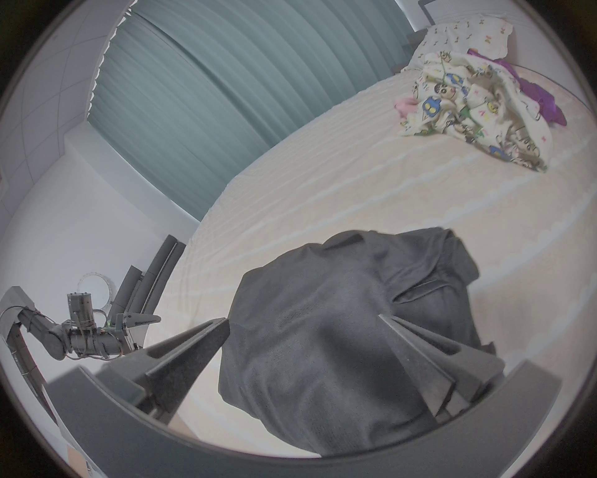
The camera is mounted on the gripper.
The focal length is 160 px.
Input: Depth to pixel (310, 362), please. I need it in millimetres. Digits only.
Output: 127
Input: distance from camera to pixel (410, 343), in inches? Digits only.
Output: 2.2
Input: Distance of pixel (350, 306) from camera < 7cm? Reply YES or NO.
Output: NO
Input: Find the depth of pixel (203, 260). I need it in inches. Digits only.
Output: 21.2
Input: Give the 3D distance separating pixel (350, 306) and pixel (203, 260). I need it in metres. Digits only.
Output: 0.563
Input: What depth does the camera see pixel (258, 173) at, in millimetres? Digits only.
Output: 811
